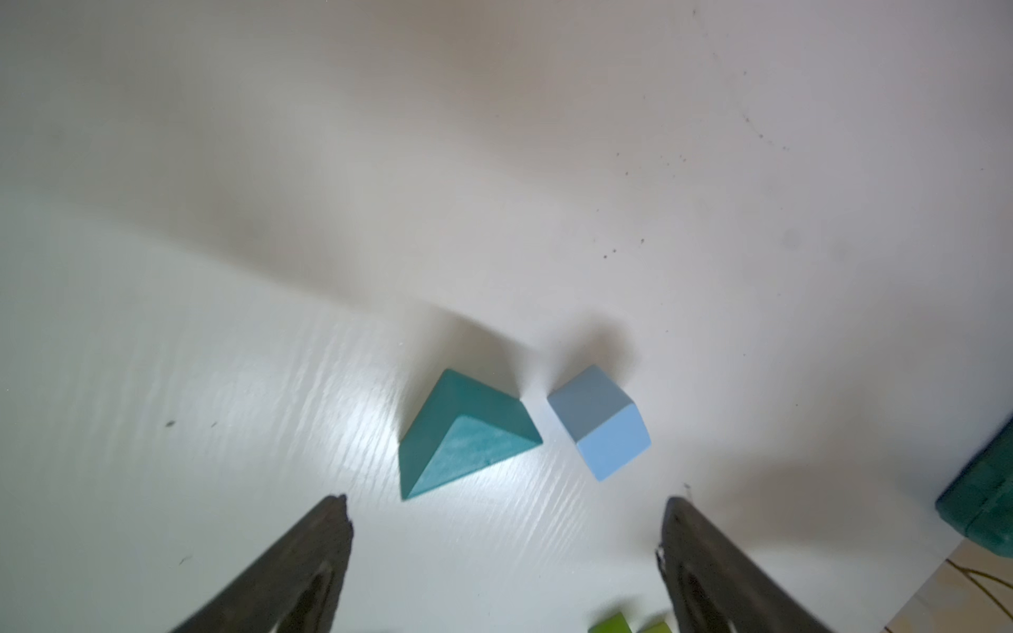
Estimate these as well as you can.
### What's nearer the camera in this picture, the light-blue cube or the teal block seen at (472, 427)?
teal block

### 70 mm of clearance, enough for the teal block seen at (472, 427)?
yes

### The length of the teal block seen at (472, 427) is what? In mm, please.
52

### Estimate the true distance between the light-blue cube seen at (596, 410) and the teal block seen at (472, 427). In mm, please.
56

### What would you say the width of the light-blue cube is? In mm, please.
29

